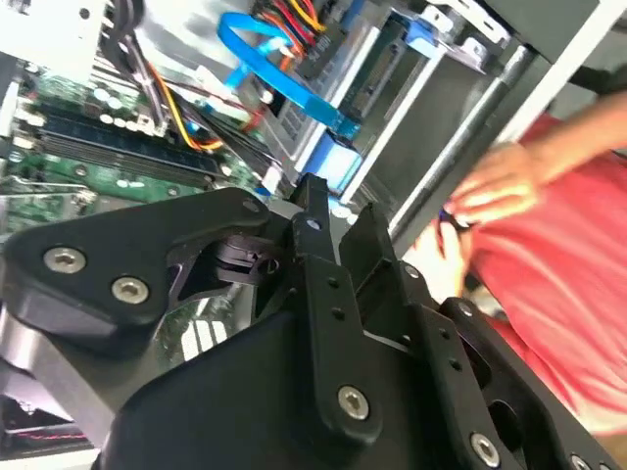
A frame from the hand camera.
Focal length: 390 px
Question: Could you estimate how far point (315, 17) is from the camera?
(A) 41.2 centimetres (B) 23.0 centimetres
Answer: B

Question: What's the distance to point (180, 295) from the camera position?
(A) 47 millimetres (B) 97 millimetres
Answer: B

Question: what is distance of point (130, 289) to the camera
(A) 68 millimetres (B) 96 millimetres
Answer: A

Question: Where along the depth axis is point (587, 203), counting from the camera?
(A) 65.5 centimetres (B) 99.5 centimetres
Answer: A

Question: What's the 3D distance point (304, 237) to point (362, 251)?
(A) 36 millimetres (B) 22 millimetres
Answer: A

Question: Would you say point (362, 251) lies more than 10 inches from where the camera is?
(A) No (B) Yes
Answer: A

